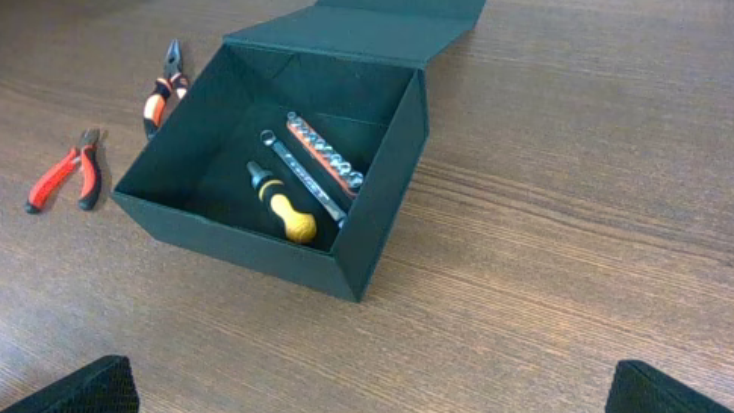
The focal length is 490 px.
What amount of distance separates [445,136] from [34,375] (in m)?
0.406

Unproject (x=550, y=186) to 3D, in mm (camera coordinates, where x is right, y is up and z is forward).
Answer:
(155, 17, 413)

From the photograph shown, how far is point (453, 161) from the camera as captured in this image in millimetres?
445

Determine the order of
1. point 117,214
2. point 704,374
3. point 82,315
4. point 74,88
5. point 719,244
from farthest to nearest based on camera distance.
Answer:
1. point 74,88
2. point 117,214
3. point 82,315
4. point 719,244
5. point 704,374

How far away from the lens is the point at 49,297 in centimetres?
43.9

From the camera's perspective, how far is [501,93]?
480mm

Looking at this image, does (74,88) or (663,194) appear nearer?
(663,194)

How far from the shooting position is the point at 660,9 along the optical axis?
0.505 metres

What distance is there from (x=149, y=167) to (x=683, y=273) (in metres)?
0.426

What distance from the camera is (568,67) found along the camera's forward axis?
484mm

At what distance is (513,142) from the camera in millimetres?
444

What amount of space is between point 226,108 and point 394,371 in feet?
0.973

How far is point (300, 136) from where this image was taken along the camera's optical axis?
474 millimetres

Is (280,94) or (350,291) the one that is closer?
(350,291)

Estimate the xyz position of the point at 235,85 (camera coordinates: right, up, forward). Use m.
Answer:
(-0.130, 0.120, 0.486)

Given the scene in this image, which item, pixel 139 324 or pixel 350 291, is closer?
pixel 350 291

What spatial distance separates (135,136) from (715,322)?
1.814 ft

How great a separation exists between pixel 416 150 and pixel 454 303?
14.4 cm

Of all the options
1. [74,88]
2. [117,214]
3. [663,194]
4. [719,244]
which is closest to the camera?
[719,244]

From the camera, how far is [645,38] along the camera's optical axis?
48.7cm

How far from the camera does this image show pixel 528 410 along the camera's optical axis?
0.325 metres

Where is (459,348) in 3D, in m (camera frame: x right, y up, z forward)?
(0.067, -0.103, 0.354)

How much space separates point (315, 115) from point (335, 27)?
93mm
